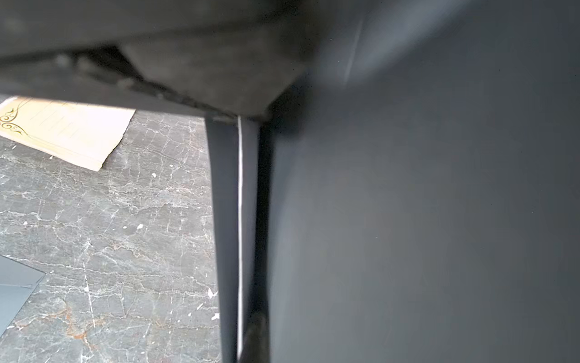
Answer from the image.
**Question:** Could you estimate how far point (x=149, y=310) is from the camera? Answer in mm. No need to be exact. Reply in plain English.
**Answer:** Roughly 329 mm from the viewpoint.

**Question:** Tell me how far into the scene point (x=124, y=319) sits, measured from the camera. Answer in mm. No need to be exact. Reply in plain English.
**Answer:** Depth: 315 mm.

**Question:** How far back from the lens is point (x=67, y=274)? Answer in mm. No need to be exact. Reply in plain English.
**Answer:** 309 mm from the camera.

